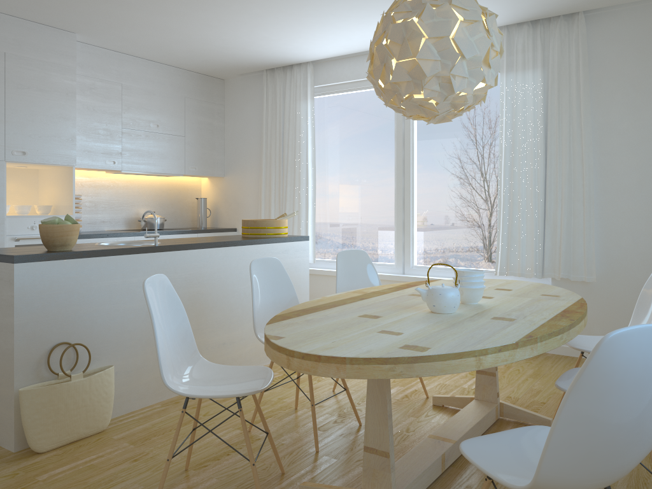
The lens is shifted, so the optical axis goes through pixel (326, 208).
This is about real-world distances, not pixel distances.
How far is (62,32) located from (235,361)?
3.15m

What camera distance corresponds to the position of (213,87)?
653cm

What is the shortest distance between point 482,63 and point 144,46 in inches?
150

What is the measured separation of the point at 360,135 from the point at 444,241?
1380mm

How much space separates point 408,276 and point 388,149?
4.08 ft

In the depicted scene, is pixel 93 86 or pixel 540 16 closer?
pixel 540 16

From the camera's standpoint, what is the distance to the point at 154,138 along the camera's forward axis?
584cm

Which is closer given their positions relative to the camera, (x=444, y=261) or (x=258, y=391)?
(x=258, y=391)

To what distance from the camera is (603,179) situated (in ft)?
14.3

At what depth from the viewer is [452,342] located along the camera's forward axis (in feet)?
6.20

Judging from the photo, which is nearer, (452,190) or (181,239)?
(181,239)

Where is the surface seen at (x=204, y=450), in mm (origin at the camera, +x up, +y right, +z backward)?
(-1174, -589, -2738)

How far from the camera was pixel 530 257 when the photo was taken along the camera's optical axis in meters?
4.55

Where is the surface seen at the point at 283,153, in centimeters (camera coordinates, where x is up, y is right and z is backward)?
(60, -45, -604)

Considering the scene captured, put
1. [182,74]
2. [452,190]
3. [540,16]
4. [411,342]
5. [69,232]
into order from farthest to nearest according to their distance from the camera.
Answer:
[182,74]
[452,190]
[540,16]
[69,232]
[411,342]

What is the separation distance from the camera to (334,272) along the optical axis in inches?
225

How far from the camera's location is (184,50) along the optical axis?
544 cm

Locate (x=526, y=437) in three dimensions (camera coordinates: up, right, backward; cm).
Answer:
(-71, 62, -175)

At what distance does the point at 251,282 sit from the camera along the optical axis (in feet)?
9.92

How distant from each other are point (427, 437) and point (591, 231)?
2.47 metres

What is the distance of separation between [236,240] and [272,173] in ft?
7.25

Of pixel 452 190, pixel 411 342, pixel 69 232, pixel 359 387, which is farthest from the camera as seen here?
pixel 452 190

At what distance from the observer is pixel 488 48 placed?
8.08 feet
